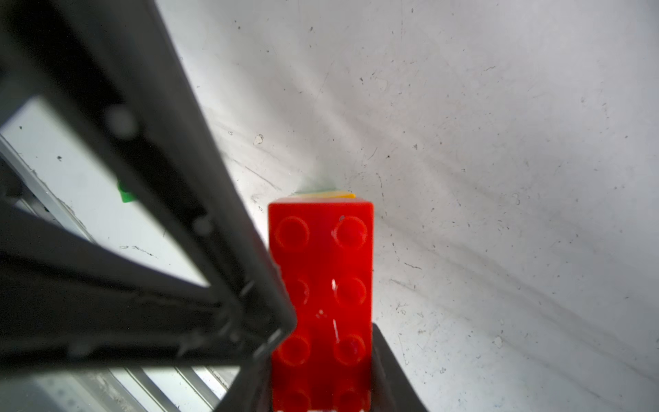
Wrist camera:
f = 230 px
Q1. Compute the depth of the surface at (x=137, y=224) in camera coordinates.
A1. About 16.5 centimetres

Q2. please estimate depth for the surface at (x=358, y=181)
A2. About 16.6 centimetres

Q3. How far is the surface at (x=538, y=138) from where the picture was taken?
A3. About 16.7 centimetres

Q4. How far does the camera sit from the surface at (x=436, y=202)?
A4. About 16.9 centimetres

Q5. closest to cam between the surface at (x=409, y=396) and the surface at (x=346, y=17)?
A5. The surface at (x=409, y=396)

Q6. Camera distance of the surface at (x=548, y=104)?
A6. About 16.5 centimetres

